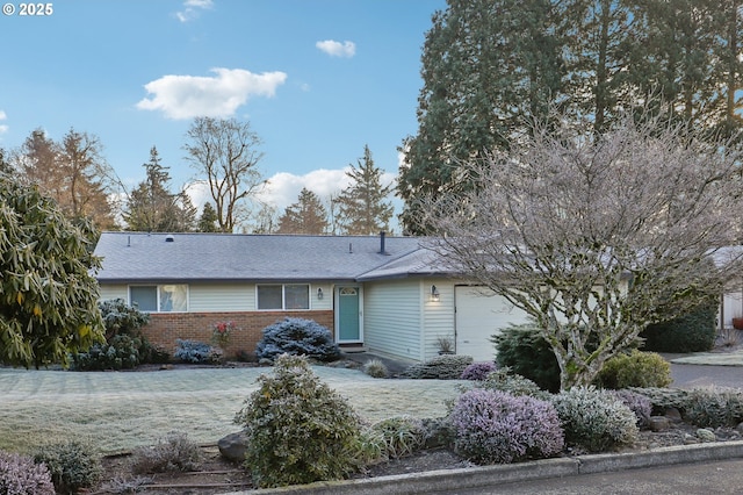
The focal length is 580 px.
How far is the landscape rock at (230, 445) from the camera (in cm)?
538.7
